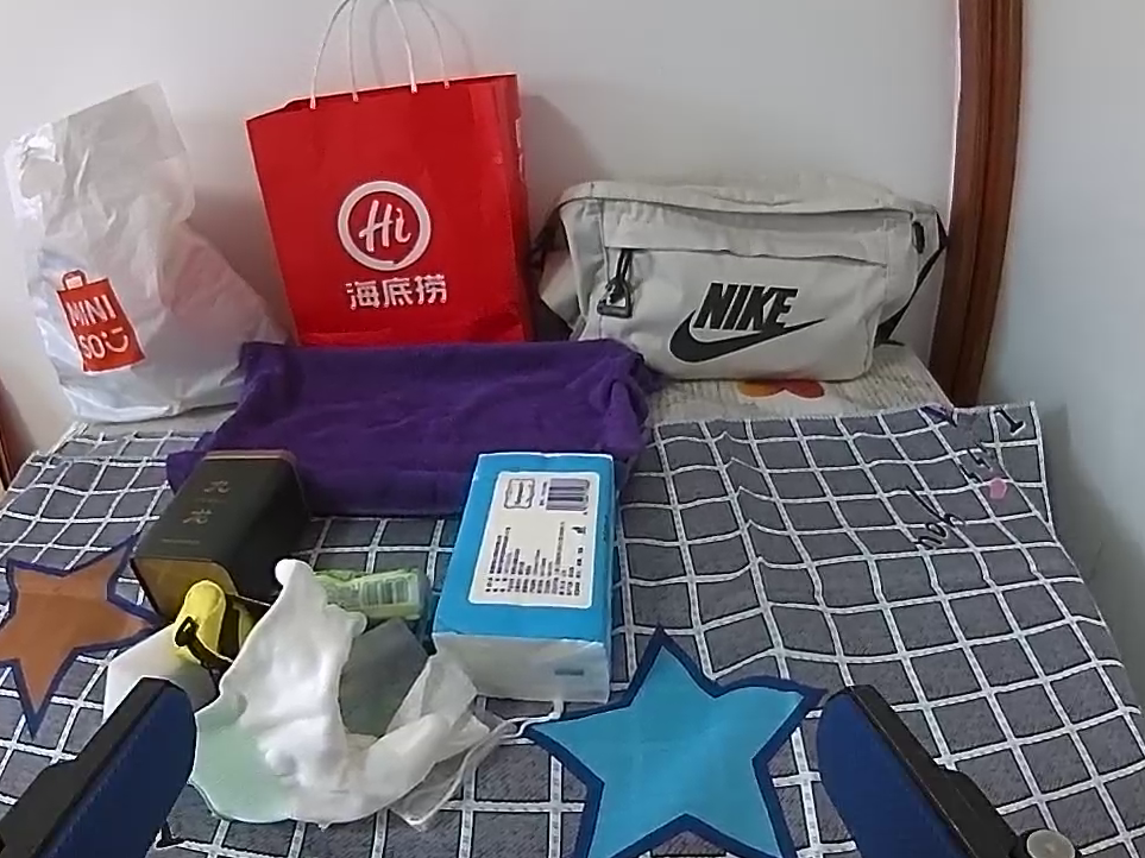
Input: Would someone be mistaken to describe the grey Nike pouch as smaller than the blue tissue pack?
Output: yes
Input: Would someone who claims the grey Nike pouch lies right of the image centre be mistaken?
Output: no
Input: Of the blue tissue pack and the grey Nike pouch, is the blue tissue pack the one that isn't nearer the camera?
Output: no
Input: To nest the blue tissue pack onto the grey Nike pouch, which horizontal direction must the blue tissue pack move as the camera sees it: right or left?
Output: right
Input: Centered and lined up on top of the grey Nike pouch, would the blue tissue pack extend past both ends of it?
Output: no
